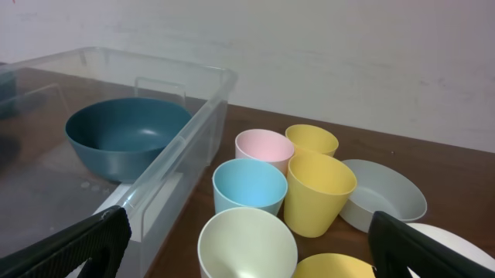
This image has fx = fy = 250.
- Relative to the gripper, is the yellow cup near (320,177) on the left? True or false?
= False.
- how far sideways is the light blue cup near (250,181) from the tool tip
(Unit: inches)
= 0.2 right
- What left-right and up-down translation of the end effector aligns it with the yellow bowl near (327,265), leaving depth alone, in inches?
= 3.0 right, 5.2 down
- Range to the yellow cup near (320,177), in inches?
= 12.7
